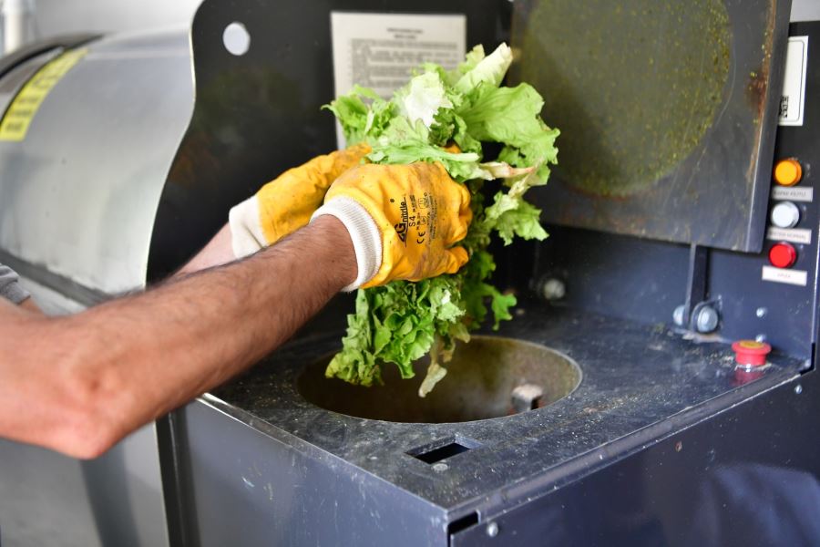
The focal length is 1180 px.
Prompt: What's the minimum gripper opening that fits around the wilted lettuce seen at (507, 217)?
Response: 0.24 meters

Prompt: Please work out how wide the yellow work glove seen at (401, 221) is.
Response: 0.13 meters

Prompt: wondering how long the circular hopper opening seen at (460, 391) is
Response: 0.35 meters

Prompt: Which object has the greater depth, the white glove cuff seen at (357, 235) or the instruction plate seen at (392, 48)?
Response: the instruction plate

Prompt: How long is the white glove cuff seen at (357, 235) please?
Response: 0.08 meters

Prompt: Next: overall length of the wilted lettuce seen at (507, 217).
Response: 0.37 meters

